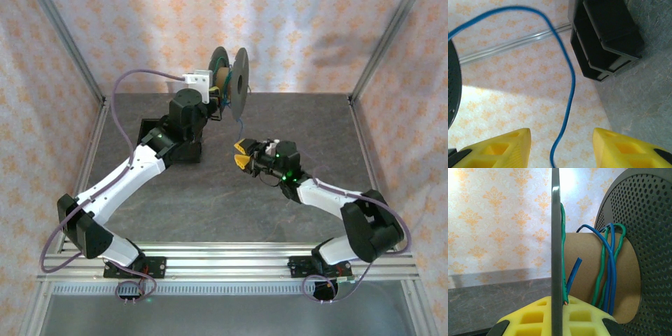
Query: what is distance of the spot at (618, 26) to the camera
[inches] Leave out the unit.
Result: 10.0
Query: Determine whether the spot at (666, 77) is located at a distance greater than 21 inches from the camera. True or false?
Result: False
Query: Depth estimate for the spot at (572, 45), please. [inches] Leave out the unit.
Result: 19.2
Query: Please tell me the depth of the spot at (496, 77) as seen from the camera. [inches] Leave out the unit.
Result: 29.8
Query: How far does the spot at (642, 133) lie from the point of view of this shot, in inches? Leave out the unit.
Result: 14.6
Query: I need to know which of the spot at (478, 98) and the spot at (456, 42) is farther from the camera.
Result: spot at (478, 98)
Query: If you measured straight from the spot at (496, 77) to the spot at (478, 98) with a ruler, what would you get, in inches? Leave out the unit.
Result: 5.8
